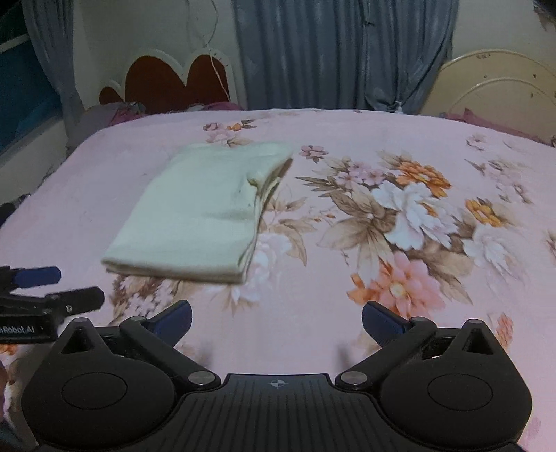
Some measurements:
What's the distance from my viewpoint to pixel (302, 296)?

Approximately 8.7 in

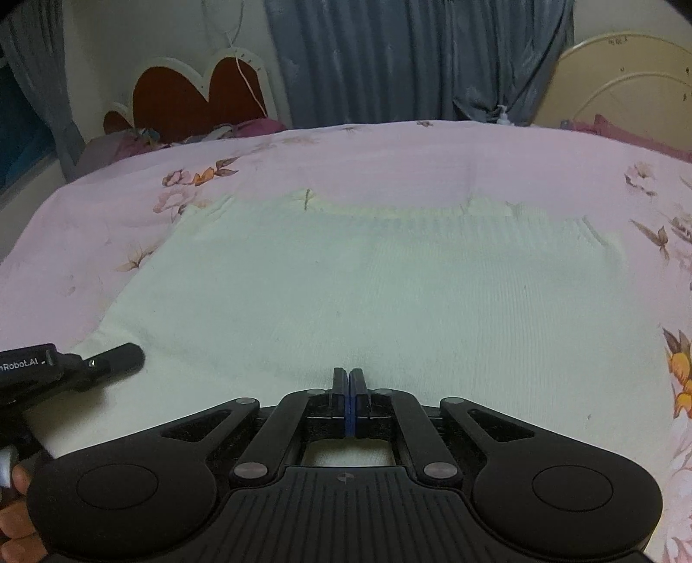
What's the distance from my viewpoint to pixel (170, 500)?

Approximately 1.7 in

